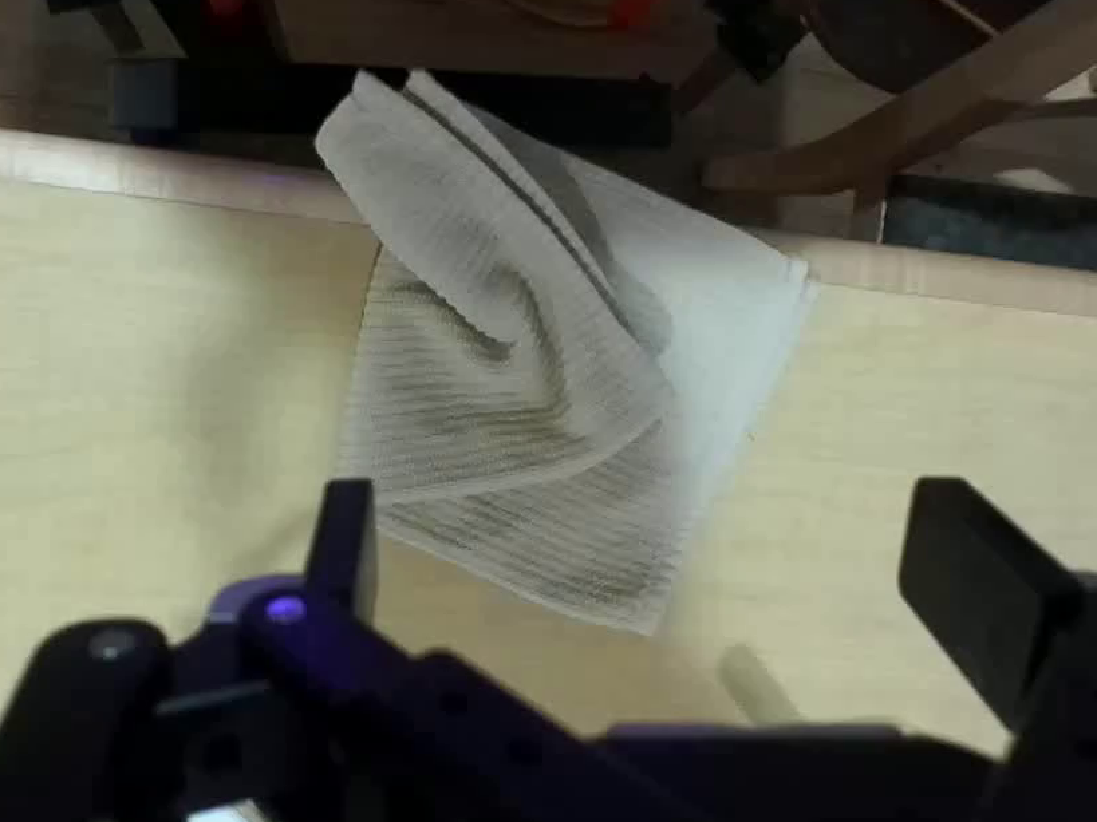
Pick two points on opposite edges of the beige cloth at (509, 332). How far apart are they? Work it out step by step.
Actual span ~ 20.9 cm
Edges: (408, 541), (591, 166)
Span in pixels = sqrt((591 - 408)**2 + (541 - 166)**2) = 417 px
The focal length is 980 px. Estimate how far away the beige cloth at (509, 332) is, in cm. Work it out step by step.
Depth = focal length * actual span / span in pixels = 980 * 20.9 / 417 = 49.1 cm
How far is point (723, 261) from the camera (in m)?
0.49
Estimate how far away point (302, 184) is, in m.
0.48
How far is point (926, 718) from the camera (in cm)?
53.7
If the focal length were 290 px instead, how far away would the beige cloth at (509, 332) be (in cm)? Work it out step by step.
Depth = focal length * actual span / span in pixels = 290 * 20.9 / 417 = 14.5 cm
